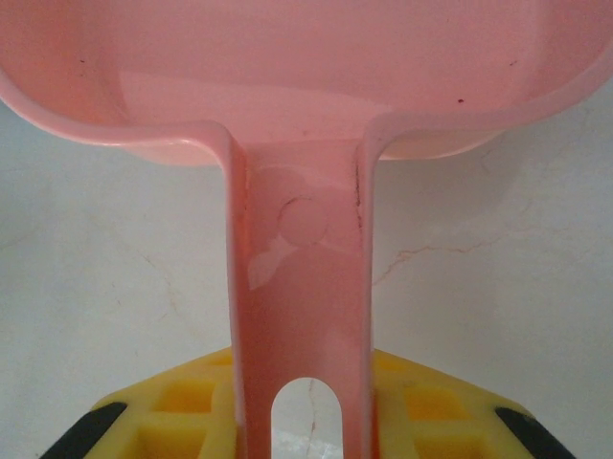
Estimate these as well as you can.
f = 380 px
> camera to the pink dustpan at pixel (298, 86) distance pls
roughly 10.5 centimetres
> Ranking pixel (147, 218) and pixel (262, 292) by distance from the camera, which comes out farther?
pixel (147, 218)
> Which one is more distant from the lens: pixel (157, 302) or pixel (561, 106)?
pixel (157, 302)
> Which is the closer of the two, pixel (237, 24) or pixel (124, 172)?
pixel (237, 24)
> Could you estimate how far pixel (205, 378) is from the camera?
roughly 7.2 centimetres
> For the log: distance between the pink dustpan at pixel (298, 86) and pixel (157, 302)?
roughly 12.4 centimetres
